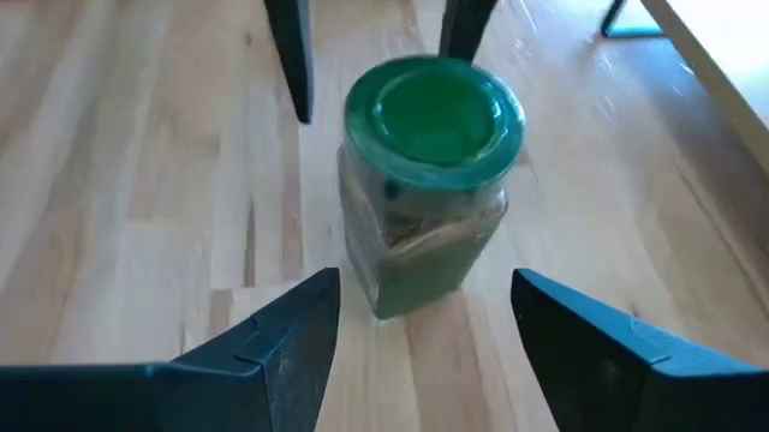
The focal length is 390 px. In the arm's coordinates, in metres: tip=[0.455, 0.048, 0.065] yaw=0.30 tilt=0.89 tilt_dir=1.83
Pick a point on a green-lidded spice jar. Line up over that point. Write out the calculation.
Green-lidded spice jar: at (434, 114)
Spot straight below the gripper: (406, 342)
Error right in the picture ≈ -0.002 m
Error up in the picture ≈ 0.030 m
Picture right, in the arm's axes = (cos(yaw), sin(yaw)) = (cos(0.30), sin(0.30)) = (0.955, 0.296)
Picture up, in the arm's axes = (-sin(yaw), cos(yaw)) = (-0.296, 0.955)
Move = error right × picture right + error up × picture up = -0.002 × (0.955, 0.296) + 0.030 × (-0.296, 0.955) = (-0.011, 0.028) m
Goal = tip + move = (0.455, 0.048) + (-0.011, 0.028) = (0.444, 0.076) m
Distance to move = √((-0.011)² + 0.028²) = 0.030 m
Lined up to begin with (within 0.02 m)? 0.030 ≥ 0.02, so no
